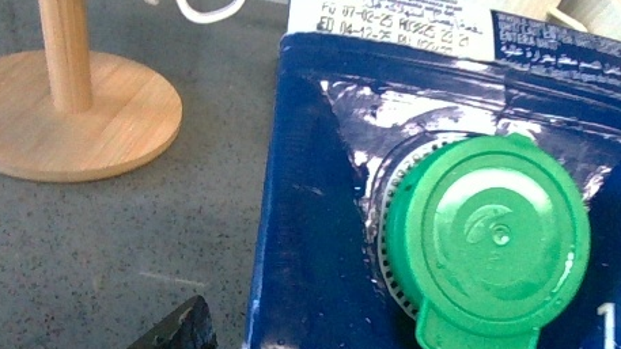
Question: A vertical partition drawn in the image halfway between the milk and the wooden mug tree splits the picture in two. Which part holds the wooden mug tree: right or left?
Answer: left

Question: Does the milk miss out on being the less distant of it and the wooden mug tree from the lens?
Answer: no

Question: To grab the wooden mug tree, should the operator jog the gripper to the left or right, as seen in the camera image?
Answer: left

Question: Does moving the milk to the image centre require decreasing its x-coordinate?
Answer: yes

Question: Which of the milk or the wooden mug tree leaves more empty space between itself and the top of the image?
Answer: the milk

